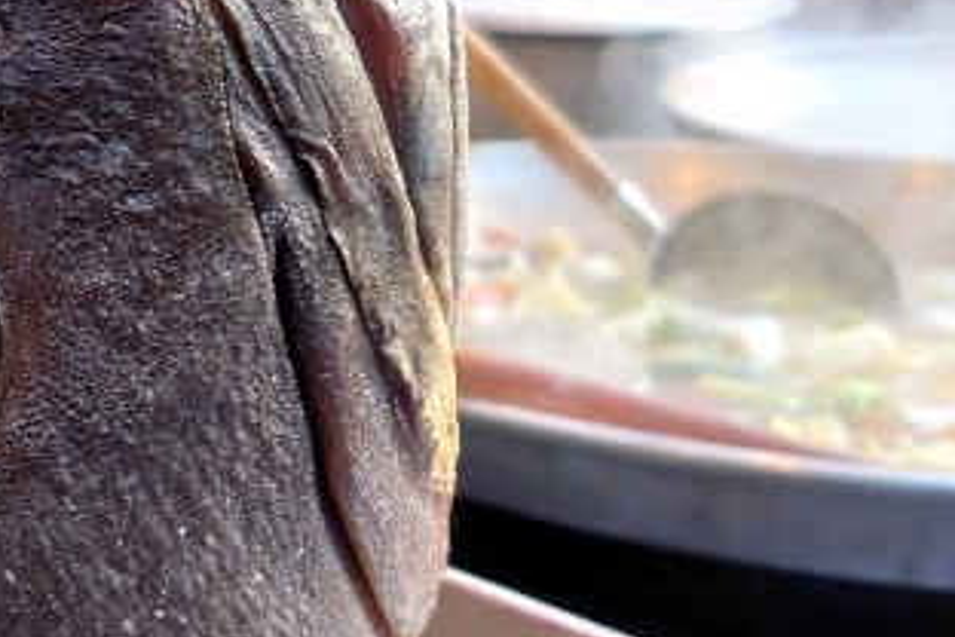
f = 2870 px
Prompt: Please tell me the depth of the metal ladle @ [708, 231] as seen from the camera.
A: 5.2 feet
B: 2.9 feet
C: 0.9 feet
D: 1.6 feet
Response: A

